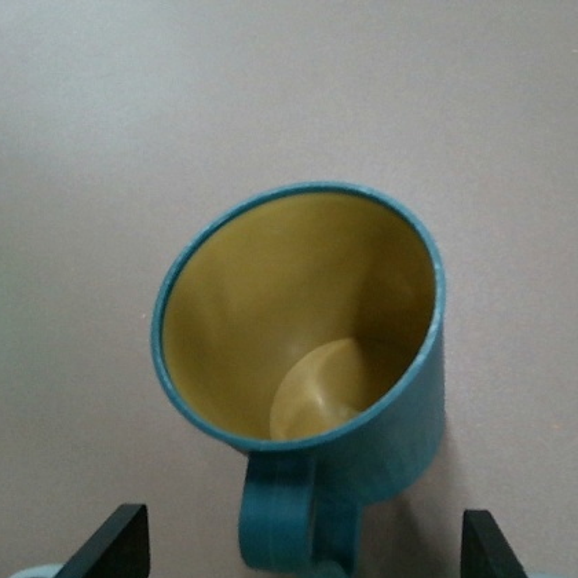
Distance the end effector must still advance to draw even with the cup located at column 297, row 319 (cm)? Use a full sentence. -> Depth-wise, along the approach, the cup located at column 297, row 319 lies in front of the fingers by 6.0 centimetres.
Say how the jaws should travel, in their own frame, to arrive at the handle located at column 295, row 530. In cm, please. Use a full sentence. -> To land the fingertips on the handle located at column 295, row 530, translate the gripper 0.0 centimetres left, 2.0 centimetres up and 3.8 centimetres back.
Gripper-to-cup located at column 297, row 319 alignment offset, please. In cm, please. Use a full sentence. -> Centering the claw on the cup located at column 297, row 319 means moving it 0.7 centimetres left and 6.4 centimetres up.
